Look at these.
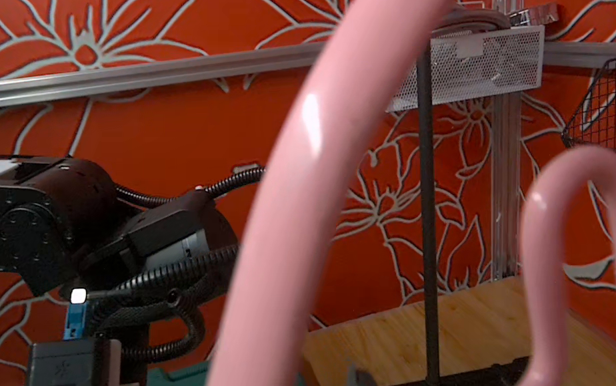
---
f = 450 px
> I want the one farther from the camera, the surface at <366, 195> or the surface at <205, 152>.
the surface at <366, 195>
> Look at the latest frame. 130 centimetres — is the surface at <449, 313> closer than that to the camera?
yes
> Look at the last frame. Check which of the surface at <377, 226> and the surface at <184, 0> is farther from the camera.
the surface at <377, 226>
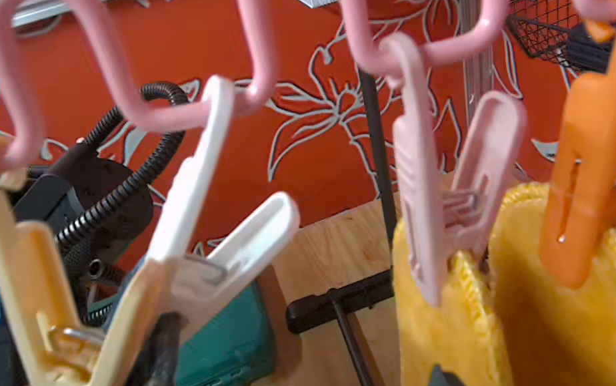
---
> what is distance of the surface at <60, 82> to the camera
61.4 centimetres
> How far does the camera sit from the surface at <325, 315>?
59.5 centimetres
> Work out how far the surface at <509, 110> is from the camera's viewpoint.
10.9 centimetres
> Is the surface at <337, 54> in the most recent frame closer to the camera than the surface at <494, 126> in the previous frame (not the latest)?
yes
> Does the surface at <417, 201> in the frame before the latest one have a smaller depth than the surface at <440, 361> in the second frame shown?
no
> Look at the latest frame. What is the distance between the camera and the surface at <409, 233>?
11.3 centimetres
